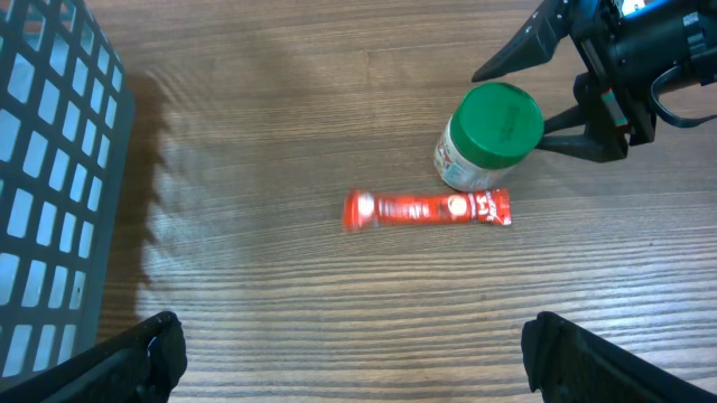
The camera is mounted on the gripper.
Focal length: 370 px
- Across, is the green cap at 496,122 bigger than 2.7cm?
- yes
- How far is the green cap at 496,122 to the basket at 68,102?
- around 30cm
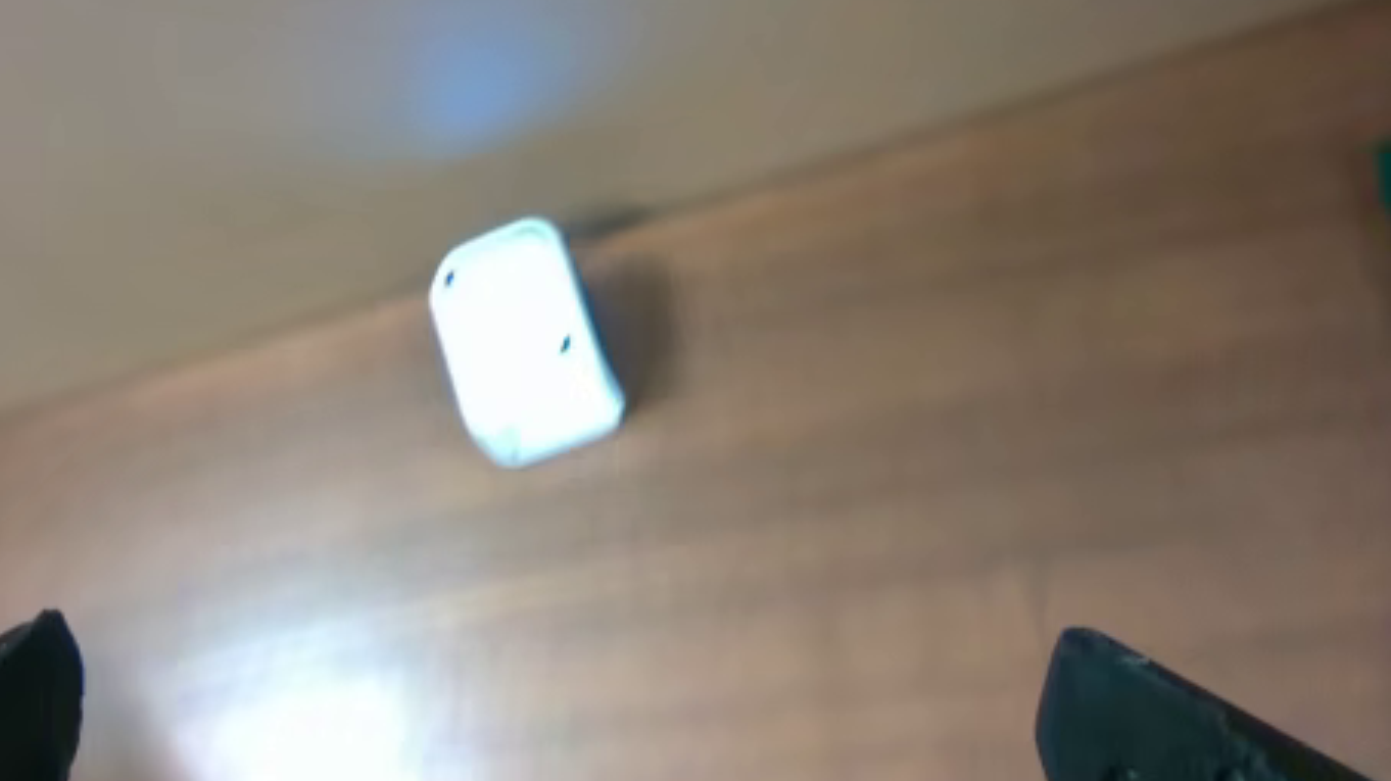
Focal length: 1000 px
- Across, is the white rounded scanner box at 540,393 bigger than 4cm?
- yes
